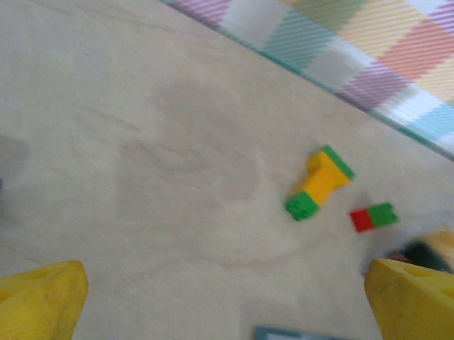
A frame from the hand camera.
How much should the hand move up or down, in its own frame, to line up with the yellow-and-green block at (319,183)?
down: 10.9 cm
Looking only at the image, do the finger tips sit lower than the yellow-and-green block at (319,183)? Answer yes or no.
yes
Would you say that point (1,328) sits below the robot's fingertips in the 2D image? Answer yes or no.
yes
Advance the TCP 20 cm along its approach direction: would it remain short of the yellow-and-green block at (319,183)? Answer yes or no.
yes
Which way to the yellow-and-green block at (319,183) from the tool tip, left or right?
right
